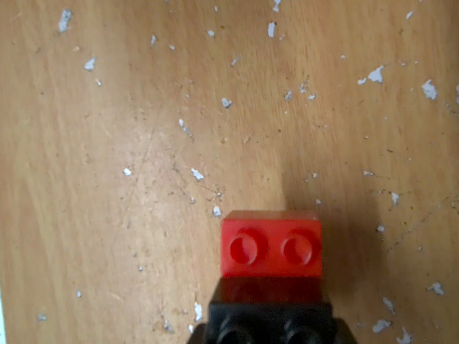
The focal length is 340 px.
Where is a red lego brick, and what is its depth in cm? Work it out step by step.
Location: (271, 244)
Edge pixels: (221, 244), (321, 244)
Size in pixels = 321 - 221 = 100 px
True size ≈ 2.8 cm
Depth = focal length * true size / size in pixels = 340 * 2.8 / 100 = 9.5 cm
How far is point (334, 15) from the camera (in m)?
0.16
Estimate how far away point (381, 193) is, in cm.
15.7
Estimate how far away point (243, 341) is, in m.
0.08
